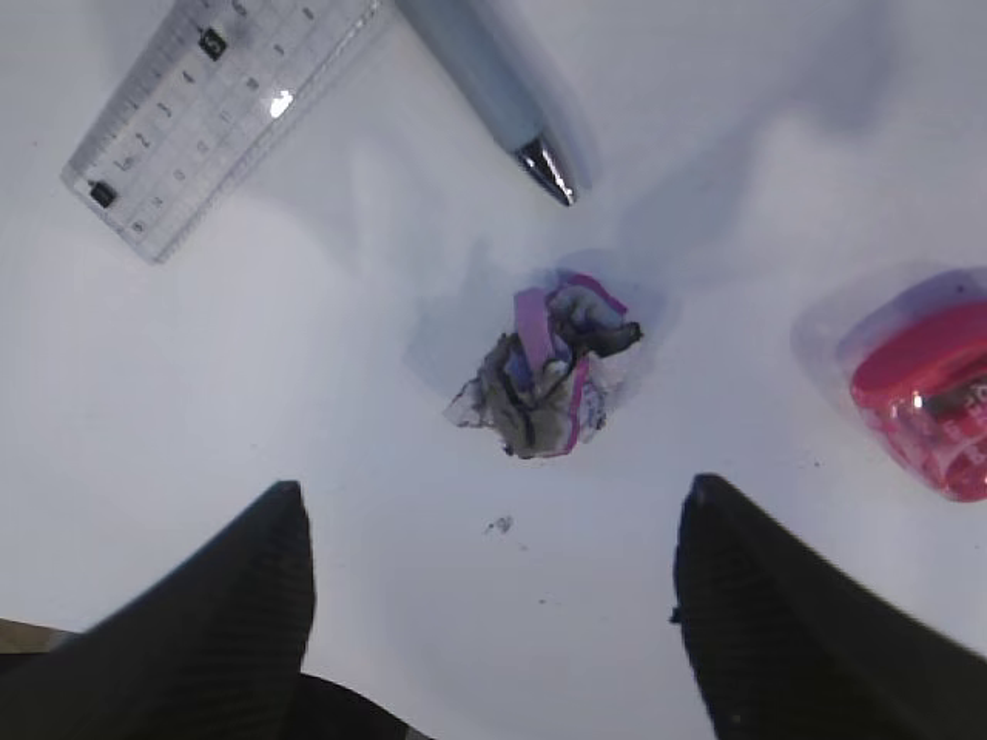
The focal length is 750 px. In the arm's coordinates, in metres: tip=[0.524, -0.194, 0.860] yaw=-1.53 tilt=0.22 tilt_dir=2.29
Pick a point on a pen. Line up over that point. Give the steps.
Pen: at (451, 30)
Going straight down, the gripper lands at: (524, 340)
Error right in the image ≈ -0.019 m
Error up in the image ≈ 0.059 m
Image right, in the arm's axes = (cos(yaw), sin(yaw)) = (cos(-1.53), sin(-1.53)) = (0.041, -0.999)
Image up, in the arm's axes = (-sin(yaw), cos(yaw)) = (0.999, 0.041)
Move = error right × image right + error up × image up = -0.019 × (0.041, -0.999) + 0.059 × (0.999, 0.041) = (0.058, 0.021) m
Target = tip + move = (0.524, -0.194) + (0.058, 0.021) = (0.582, -0.173) m
Length of the move = √(0.058² + 0.021²) = 0.062 m
Lined up to begin with (within 0.02 m)? 0.062 ≥ 0.02, so no
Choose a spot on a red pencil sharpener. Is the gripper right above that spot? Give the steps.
Red pencil sharpener: at (919, 389)
Going straight down, the gripper lands at: (524, 340)
Error right in the image ≈ 0.081 m
Error up in the image ≈ -0.004 m
Image right, in the arm's axes = (cos(yaw), sin(yaw)) = (cos(-1.53), sin(-1.53)) = (0.041, -0.999)
Image up, in the arm's axes = (-sin(yaw), cos(yaw)) = (0.999, 0.041)
Move = error right × image right + error up × image up = 0.081 × (0.041, -0.999) + (-0.004) × (0.999, 0.041) = (-0.001, -0.081) m
Target = tip + move = (0.524, -0.194) + (-0.001, -0.081) = (0.523, -0.275) m
Length of the move = √((-0.001)² + (-0.081)²) = 0.081 m
Lined up (within 0.02 m)? 0.081 ≥ 0.02, so no
